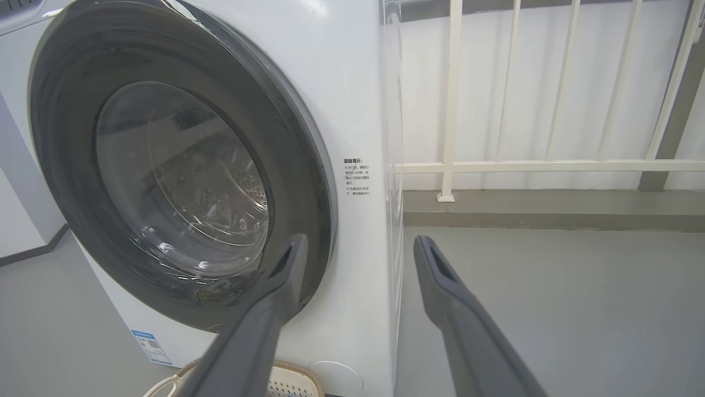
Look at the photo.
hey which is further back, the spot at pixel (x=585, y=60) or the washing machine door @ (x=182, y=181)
spot at pixel (x=585, y=60)
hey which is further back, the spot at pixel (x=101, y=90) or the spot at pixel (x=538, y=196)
spot at pixel (x=538, y=196)
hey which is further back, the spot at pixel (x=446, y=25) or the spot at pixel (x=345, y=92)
spot at pixel (x=446, y=25)
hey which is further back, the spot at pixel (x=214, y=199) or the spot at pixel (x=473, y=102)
spot at pixel (x=473, y=102)
